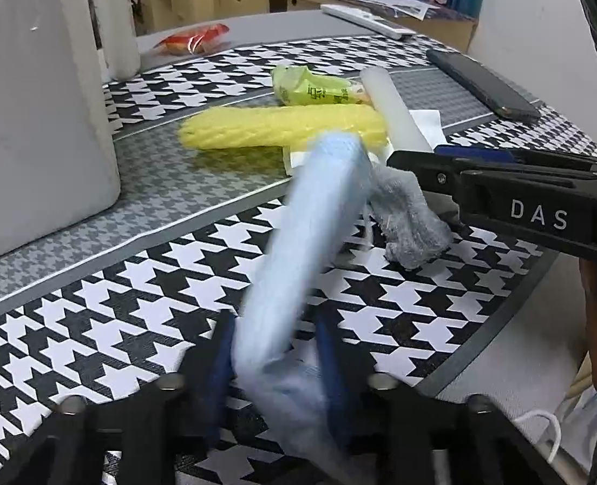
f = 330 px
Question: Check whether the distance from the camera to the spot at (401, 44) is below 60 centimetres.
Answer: Yes.

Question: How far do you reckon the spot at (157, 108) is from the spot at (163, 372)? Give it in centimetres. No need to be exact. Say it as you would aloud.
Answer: Twenty-one centimetres.

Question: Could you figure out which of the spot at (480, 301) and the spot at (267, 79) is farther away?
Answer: The spot at (267, 79).

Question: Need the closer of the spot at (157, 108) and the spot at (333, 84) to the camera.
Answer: The spot at (333, 84).

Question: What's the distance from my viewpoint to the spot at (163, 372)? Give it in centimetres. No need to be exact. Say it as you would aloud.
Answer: Eleven centimetres.

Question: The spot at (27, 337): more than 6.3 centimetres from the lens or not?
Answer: Yes.

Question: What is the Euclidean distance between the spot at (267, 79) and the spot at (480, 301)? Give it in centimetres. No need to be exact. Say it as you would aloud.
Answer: Twenty-five centimetres.

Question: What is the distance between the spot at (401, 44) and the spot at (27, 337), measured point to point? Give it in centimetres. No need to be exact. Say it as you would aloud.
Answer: Fifty-two centimetres.

